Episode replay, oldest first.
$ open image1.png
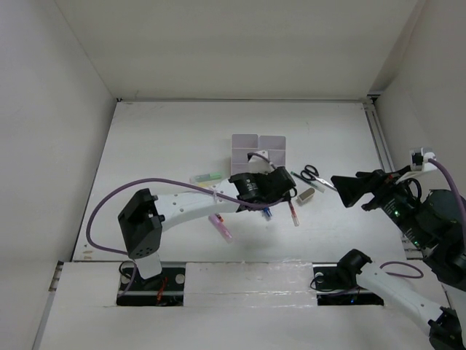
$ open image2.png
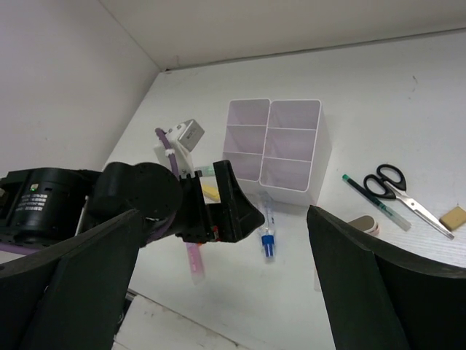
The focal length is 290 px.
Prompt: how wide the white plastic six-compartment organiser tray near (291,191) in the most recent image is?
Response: approximately 21.3 cm

